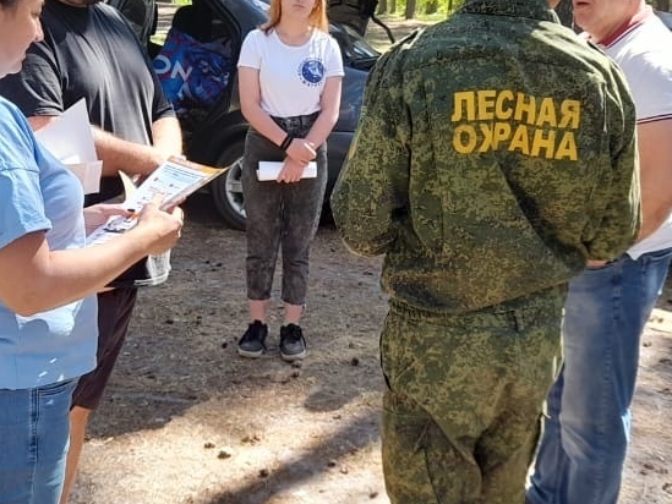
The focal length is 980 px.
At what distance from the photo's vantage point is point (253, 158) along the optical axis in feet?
16.7

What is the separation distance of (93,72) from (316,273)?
13.1 ft

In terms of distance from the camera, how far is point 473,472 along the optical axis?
2.24 m

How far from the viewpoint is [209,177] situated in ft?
7.64

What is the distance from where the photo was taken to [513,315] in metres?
2.15

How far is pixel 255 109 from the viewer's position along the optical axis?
496 centimetres

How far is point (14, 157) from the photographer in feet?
5.38

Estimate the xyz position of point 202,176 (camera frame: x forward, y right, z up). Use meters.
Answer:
(2.24, -0.30, 0.17)

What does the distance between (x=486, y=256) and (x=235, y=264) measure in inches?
187

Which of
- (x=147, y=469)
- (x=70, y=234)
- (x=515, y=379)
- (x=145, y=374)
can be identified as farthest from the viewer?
(x=145, y=374)

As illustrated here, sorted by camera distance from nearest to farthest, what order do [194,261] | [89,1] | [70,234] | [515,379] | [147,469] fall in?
[70,234]
[515,379]
[89,1]
[147,469]
[194,261]

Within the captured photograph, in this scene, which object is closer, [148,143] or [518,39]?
[518,39]

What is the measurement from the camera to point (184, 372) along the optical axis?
196 inches

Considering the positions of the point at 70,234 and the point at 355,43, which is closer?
the point at 70,234

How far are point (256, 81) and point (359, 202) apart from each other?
9.77ft

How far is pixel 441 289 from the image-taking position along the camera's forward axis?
7.05ft

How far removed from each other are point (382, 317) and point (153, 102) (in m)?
3.05

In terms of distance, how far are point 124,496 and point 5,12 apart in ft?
7.99

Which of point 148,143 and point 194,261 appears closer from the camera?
point 148,143

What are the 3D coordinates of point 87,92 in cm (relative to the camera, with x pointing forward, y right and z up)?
(279, -70, 45)

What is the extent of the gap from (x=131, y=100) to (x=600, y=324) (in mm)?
1613

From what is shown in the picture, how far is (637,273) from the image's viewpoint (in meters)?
3.05

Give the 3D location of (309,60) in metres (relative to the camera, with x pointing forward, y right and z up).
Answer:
(4.99, -0.14, 0.97)
